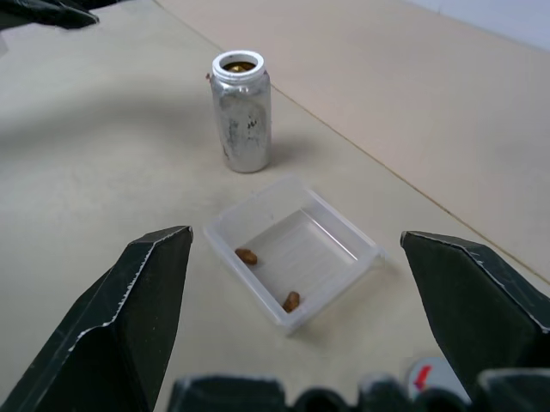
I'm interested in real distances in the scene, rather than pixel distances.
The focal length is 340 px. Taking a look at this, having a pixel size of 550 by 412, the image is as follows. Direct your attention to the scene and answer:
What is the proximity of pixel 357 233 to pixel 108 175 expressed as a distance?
9.78 inches

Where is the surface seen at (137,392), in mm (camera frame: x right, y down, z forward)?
(-26, 36, 65)

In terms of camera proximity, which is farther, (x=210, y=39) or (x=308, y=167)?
(x=210, y=39)

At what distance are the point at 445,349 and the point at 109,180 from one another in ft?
1.080

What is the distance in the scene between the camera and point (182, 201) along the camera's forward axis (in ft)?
1.052

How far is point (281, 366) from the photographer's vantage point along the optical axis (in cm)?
22.6

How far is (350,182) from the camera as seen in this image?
1.080ft

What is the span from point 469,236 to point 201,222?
234 millimetres

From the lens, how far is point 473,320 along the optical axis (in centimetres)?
7.2

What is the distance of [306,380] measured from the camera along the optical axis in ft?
0.722

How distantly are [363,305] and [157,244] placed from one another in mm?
211

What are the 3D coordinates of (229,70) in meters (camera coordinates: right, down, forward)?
(-0.036, -0.120, 0.302)

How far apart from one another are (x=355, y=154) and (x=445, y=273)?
289mm

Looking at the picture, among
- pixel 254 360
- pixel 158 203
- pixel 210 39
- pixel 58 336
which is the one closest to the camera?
pixel 58 336

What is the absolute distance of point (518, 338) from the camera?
61mm

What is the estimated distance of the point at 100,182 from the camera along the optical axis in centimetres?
33.5

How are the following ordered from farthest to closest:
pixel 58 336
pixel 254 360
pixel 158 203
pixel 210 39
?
pixel 210 39 → pixel 158 203 → pixel 254 360 → pixel 58 336

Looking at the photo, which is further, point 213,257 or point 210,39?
point 210,39

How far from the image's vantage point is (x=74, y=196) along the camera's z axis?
32.2 cm

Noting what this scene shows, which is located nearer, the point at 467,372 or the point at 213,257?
the point at 467,372

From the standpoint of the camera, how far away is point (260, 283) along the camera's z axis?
250 millimetres

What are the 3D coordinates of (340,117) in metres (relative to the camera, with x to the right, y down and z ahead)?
(0.082, -0.103, 0.394)
